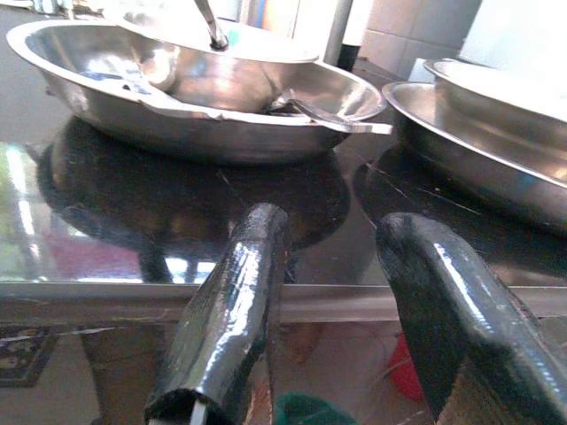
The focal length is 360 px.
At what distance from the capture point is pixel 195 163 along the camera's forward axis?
0.16 metres

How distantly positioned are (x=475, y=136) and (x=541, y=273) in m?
0.08

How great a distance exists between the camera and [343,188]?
175 millimetres

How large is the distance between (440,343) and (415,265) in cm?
1.6

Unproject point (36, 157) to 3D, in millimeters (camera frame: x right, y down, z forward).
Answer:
(-99, -20, 143)

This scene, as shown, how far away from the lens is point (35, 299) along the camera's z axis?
9.2cm

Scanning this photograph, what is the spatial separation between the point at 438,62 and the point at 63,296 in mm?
250

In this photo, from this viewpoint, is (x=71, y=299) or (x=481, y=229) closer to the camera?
(x=71, y=299)

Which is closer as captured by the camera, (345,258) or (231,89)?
(345,258)

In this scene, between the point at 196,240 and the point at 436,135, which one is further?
the point at 436,135

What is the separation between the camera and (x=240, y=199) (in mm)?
147

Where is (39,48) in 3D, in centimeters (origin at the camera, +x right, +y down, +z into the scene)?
(-11.3, -7.4, 16.6)

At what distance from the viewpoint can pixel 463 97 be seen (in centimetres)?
18.6

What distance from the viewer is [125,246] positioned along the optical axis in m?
0.11

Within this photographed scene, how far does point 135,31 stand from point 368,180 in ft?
0.45

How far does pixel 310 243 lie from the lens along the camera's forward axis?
131 millimetres

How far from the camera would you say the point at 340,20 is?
33.1 cm

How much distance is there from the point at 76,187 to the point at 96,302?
0.06m

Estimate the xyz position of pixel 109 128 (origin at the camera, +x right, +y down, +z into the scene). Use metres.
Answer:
(-0.075, -0.033, 0.153)

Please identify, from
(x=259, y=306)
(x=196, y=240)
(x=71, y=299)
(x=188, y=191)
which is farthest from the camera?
(x=188, y=191)

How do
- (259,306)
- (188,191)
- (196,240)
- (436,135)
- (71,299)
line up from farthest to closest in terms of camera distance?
1. (436,135)
2. (188,191)
3. (196,240)
4. (71,299)
5. (259,306)

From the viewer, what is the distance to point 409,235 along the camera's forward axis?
81 millimetres

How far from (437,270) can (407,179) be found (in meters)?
0.14
